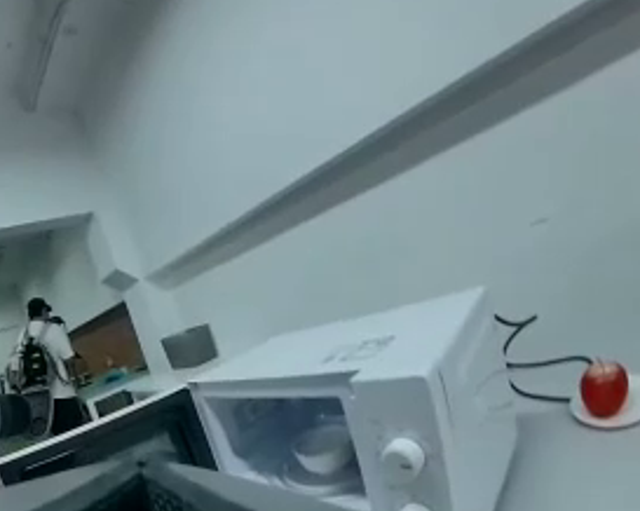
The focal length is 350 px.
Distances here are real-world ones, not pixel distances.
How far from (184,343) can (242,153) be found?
1.36 metres

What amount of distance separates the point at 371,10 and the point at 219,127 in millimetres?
911

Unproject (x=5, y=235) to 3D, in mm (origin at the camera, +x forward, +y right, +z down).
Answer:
(1909, -2245, -219)

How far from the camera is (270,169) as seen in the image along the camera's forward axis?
5.518ft

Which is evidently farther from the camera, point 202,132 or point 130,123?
point 130,123

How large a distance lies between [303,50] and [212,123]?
2.059 feet

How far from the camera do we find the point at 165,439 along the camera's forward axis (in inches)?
20.74

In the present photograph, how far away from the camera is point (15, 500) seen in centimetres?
4.7

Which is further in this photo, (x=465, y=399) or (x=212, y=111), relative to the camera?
(x=212, y=111)

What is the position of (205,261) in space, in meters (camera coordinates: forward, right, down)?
(2.284, -0.739, 0.031)

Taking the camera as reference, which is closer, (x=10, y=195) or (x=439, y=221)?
(x=439, y=221)

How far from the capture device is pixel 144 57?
6.368ft

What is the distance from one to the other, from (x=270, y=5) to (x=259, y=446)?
1679 mm

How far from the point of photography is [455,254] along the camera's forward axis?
148.1cm

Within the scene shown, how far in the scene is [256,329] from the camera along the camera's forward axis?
7.076 ft

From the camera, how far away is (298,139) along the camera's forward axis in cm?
157.3

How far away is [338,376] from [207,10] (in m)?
1.92

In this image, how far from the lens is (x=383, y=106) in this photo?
1358mm

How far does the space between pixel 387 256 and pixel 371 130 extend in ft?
1.73

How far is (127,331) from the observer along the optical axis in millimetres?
3057

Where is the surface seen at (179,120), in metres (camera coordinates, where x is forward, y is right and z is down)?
(1.919, -0.753, -0.810)

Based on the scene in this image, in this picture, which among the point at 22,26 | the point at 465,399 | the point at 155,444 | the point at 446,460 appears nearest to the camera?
the point at 446,460

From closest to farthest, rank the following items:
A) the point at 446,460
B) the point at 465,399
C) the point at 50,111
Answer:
the point at 446,460 < the point at 465,399 < the point at 50,111
